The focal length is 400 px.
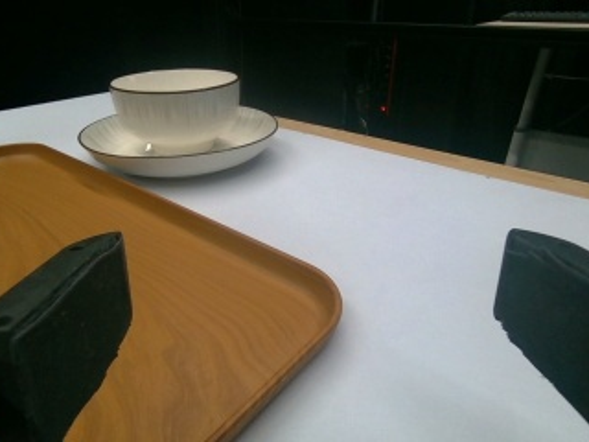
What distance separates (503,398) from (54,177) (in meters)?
0.348

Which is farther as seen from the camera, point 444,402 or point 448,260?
point 448,260

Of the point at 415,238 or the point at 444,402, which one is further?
the point at 415,238

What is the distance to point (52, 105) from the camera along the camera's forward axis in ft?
1.791

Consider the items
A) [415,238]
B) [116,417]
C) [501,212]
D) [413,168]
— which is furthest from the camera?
[413,168]

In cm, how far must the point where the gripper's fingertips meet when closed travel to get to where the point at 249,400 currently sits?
6.5

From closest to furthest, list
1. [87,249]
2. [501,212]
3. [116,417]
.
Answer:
1. [87,249]
2. [116,417]
3. [501,212]

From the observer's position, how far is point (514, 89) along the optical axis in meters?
1.407

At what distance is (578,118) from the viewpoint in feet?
4.887

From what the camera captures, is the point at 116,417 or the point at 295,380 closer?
the point at 116,417

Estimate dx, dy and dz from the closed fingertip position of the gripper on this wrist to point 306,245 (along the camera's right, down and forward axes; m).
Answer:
(0.003, 0.009, 0.137)

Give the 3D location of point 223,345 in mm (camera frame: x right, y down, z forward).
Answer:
(-31, 54, 173)

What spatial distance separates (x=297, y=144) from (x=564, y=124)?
4.883ft

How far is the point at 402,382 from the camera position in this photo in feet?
0.534

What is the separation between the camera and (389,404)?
0.153 m

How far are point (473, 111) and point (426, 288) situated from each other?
1.442m

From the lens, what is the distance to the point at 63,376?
64mm

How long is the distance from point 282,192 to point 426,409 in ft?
0.654

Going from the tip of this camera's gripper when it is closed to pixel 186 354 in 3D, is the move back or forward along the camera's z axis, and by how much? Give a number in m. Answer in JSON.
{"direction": "forward", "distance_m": 0.055}

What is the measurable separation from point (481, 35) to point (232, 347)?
112.9 centimetres

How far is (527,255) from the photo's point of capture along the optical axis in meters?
0.078

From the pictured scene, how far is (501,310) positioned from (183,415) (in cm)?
11.4

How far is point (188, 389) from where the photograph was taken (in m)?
0.153

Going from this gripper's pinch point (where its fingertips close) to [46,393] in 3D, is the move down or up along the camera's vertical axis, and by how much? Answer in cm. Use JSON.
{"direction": "down", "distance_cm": 2.0}

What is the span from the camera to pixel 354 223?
0.906 feet

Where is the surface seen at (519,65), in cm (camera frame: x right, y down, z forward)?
(75.9, -52.5, 137.3)

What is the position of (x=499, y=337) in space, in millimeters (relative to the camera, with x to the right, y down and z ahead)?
(94, 53, 186)
